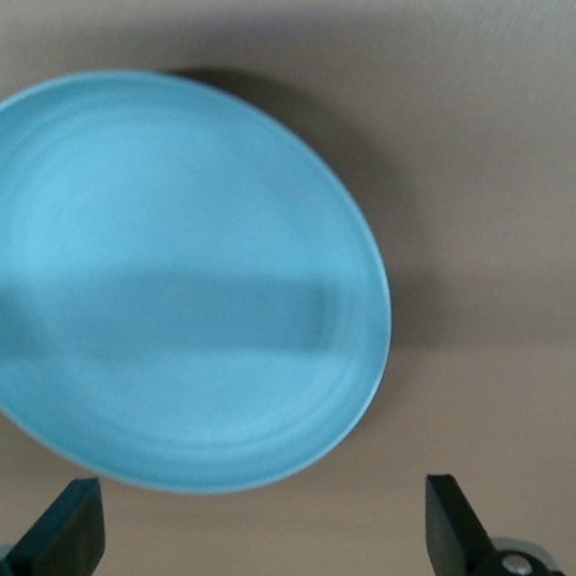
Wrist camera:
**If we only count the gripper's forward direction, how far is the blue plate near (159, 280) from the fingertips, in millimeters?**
about 90 millimeters

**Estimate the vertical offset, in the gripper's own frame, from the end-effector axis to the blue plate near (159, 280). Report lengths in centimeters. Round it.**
5 centimeters up

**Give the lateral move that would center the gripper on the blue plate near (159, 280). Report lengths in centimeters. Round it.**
5 centimeters to the left

